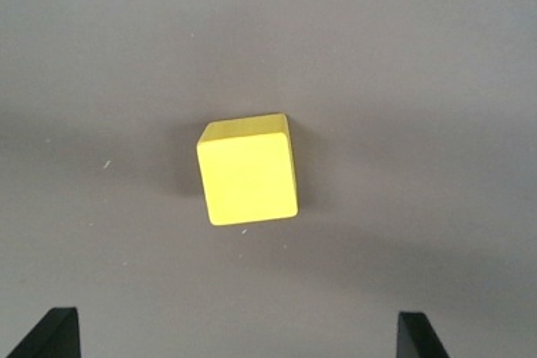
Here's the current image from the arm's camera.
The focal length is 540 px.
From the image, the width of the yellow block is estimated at 50 millimeters.
